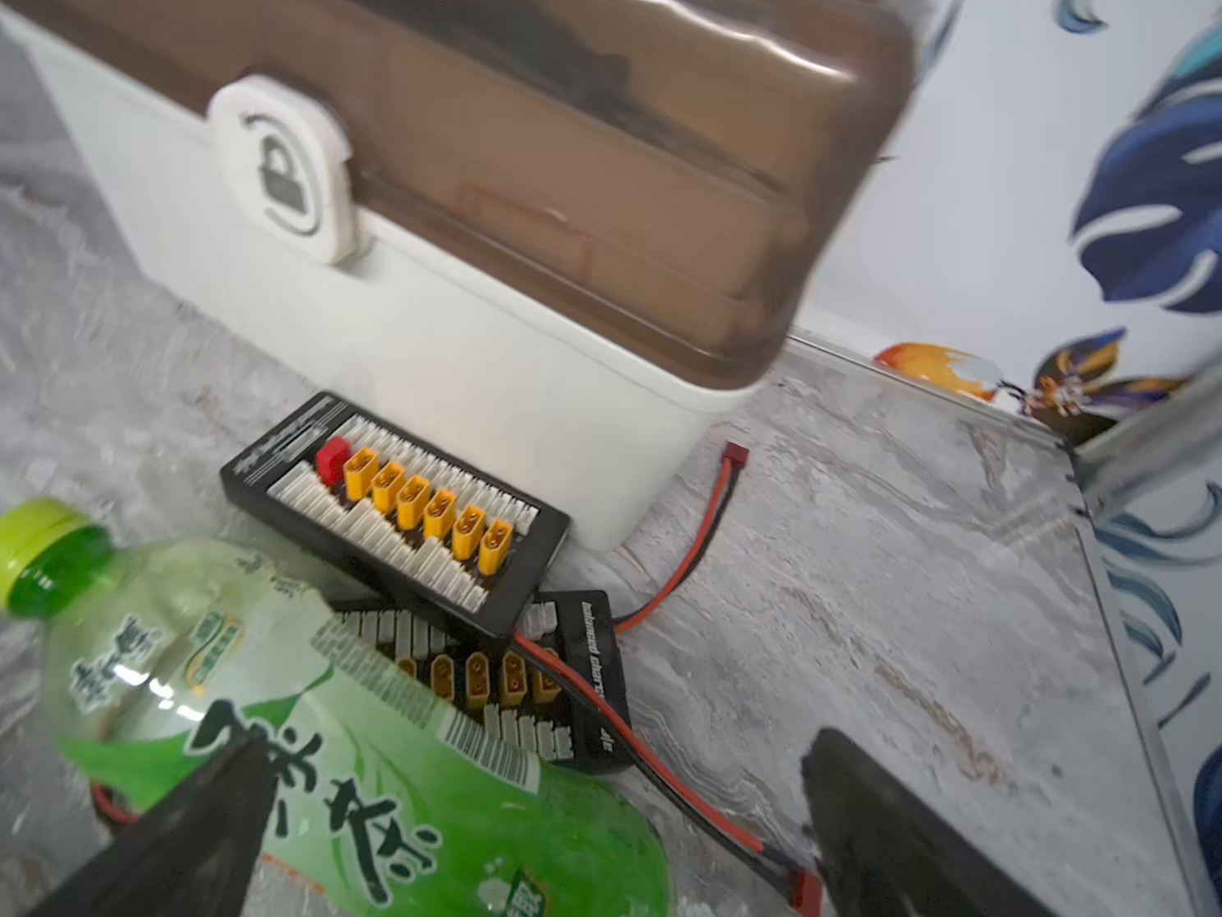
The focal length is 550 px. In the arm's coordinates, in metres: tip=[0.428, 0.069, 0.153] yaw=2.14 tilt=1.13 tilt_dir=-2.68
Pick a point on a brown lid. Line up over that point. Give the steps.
Brown lid: at (460, 225)
Spot straight below the gripper: (486, 816)
Offset right in the image ≈ -0.028 m
Offset up in the image ≈ 0.142 m
Image right, in the arm's axes = (cos(yaw), sin(yaw)) = (cos(2.14), sin(2.14)) = (-0.539, 0.842)
Image up, in the arm's axes = (-sin(yaw), cos(yaw)) = (-0.842, -0.539)
Move = offset right × image right + offset up × image up = -0.028 × (-0.539, 0.842) + 0.142 × (-0.842, -0.539) = (-0.104, -0.100) m
New position = tip + move = (0.428, 0.069) + (-0.104, -0.100) = (0.324, -0.031) m
Length of the move = √((-0.104)² + (-0.100)²) = 0.144 m
Lined up before the move (within 0.02 m)? 0.144 ≥ 0.02, so no
